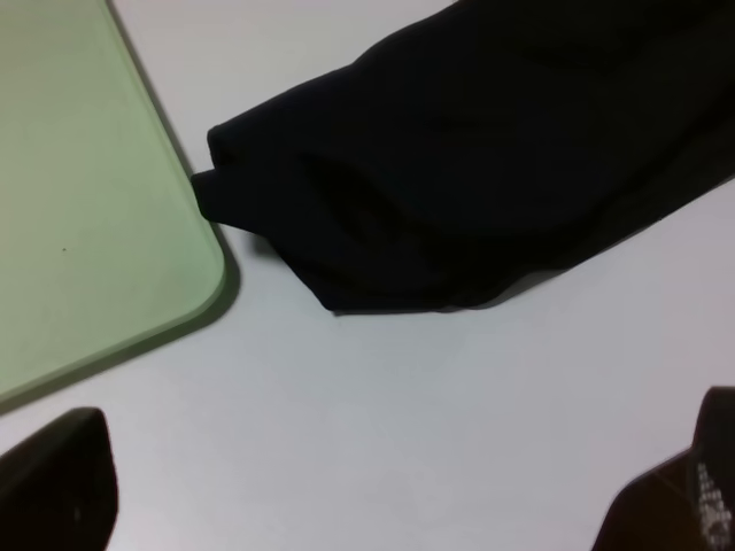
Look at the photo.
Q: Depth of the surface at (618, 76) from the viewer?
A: Roughly 0.447 metres
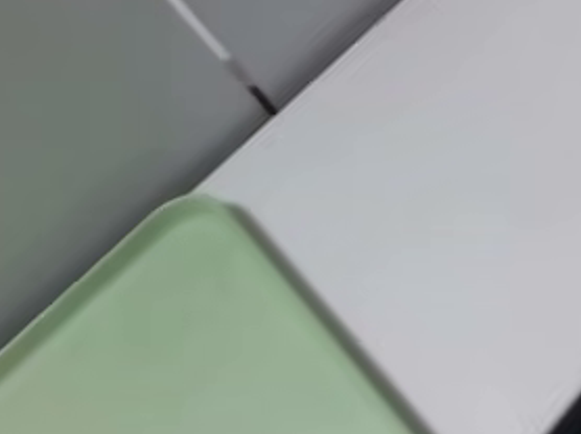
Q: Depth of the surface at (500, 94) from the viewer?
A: Roughly 0.560 metres
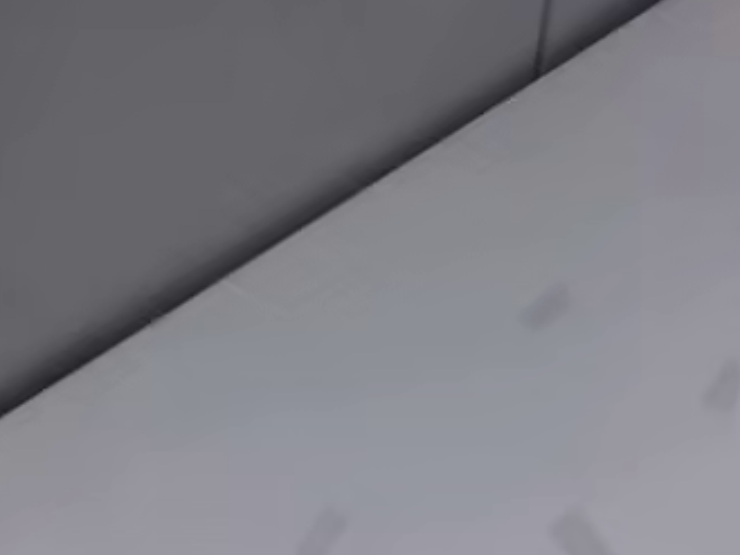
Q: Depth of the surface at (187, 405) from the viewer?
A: Roughly 0.595 metres
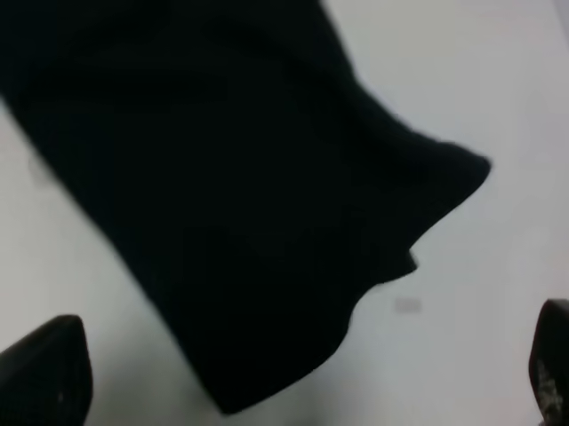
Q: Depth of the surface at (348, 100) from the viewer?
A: Roughly 0.366 metres
